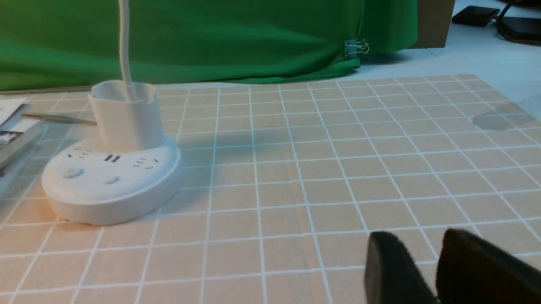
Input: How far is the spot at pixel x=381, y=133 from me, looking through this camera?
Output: It's 495 mm away.
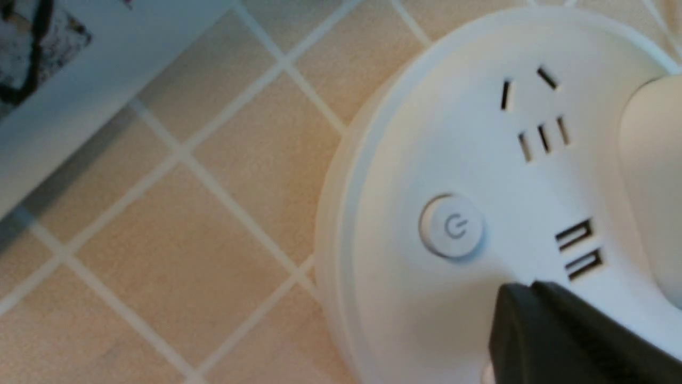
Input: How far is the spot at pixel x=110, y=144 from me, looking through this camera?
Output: It's 126 mm away.
